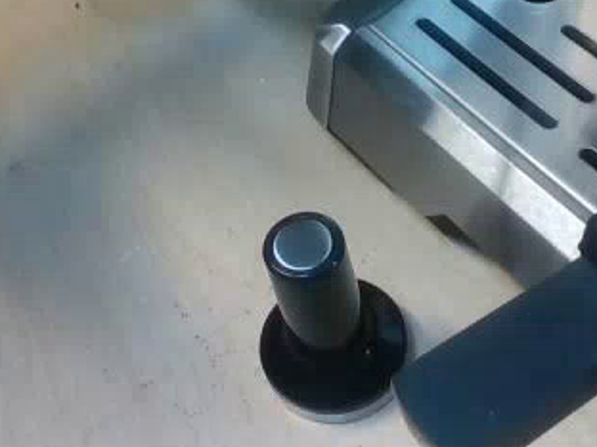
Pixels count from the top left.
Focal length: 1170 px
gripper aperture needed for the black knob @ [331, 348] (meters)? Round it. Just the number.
0.04
